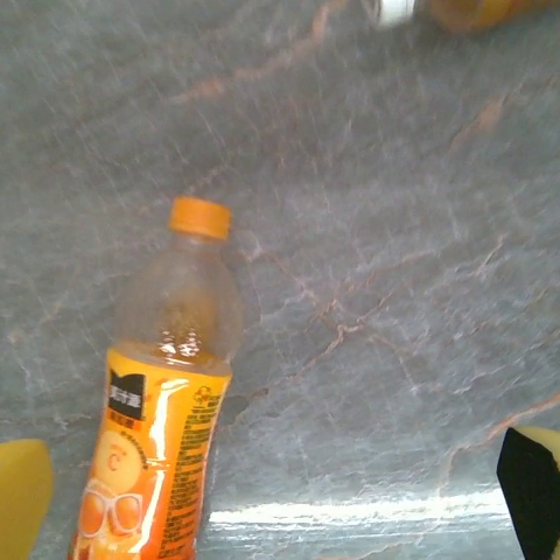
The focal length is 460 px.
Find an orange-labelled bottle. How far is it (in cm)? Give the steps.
Position in the image: (159, 408)
Opposite edges: (107, 373), (224, 397)
Apparent size = √((224 - 107)² + (397 - 373)²) = 119 px
Real size ≈ 5.7 cm
Distance from the camera = focal length × real size / apparent size = 460 × 5.7 / 119 = 22.0 cm
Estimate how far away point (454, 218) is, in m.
0.265
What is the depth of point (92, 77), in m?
0.272
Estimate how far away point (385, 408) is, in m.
0.262
